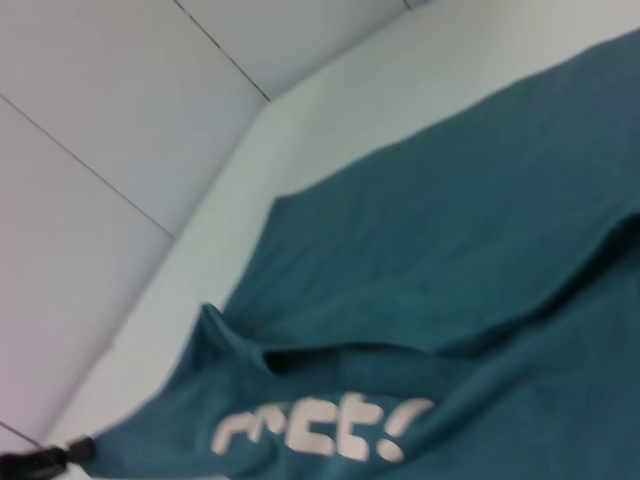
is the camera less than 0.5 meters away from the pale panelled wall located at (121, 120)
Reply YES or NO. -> NO
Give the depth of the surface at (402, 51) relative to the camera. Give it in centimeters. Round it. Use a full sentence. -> The distance from the camera to the surface at (402, 51) is 87 centimeters.
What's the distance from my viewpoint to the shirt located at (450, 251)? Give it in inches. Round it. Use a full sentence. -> The z-distance from the camera to the shirt located at (450, 251) is 18 inches.
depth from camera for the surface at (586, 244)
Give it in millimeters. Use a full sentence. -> Relative to the camera, the surface at (586, 244) sits at a depth of 374 millimeters.
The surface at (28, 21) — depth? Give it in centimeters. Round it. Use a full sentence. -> In camera coordinates, the surface at (28, 21) has a depth of 94 centimeters.
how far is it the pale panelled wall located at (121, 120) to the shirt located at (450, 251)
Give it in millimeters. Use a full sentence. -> distance from the pale panelled wall located at (121, 120) to the shirt located at (450, 251) is roughly 722 millimeters
